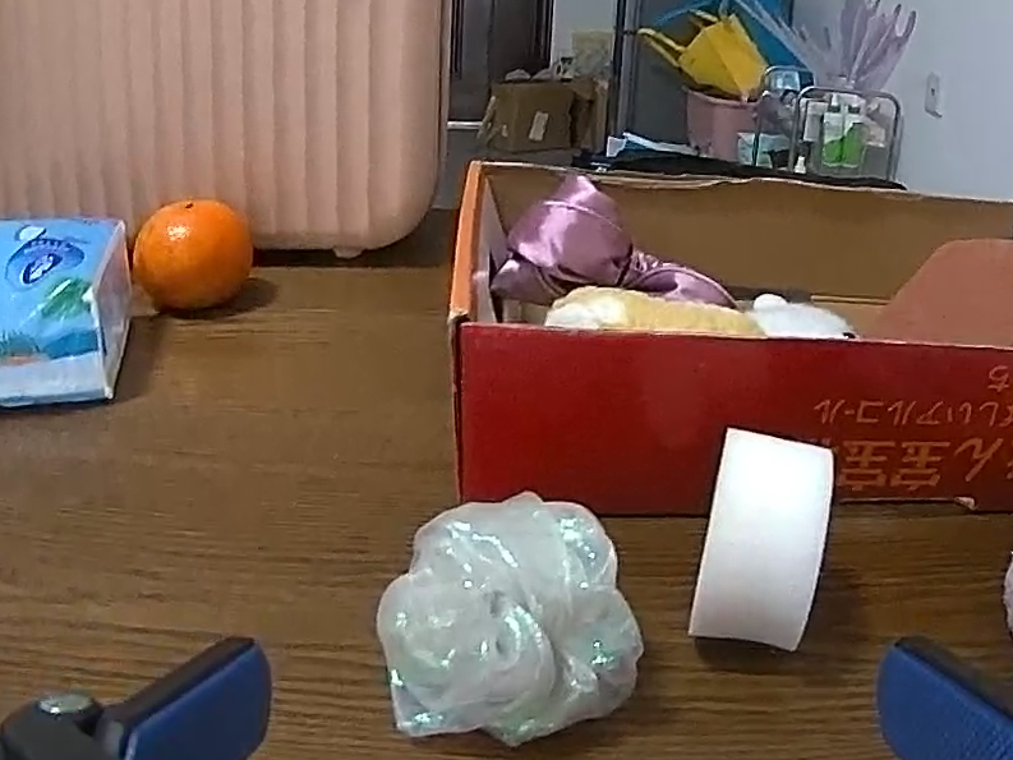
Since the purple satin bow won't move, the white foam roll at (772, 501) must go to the left in the image to meet it.
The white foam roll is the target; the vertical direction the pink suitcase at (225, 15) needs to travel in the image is down.
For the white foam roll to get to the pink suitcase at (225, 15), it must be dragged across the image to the left.
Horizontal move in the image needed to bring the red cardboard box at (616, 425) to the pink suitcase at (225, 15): left.
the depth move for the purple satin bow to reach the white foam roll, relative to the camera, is closer
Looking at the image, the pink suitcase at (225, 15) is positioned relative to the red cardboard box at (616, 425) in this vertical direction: up.
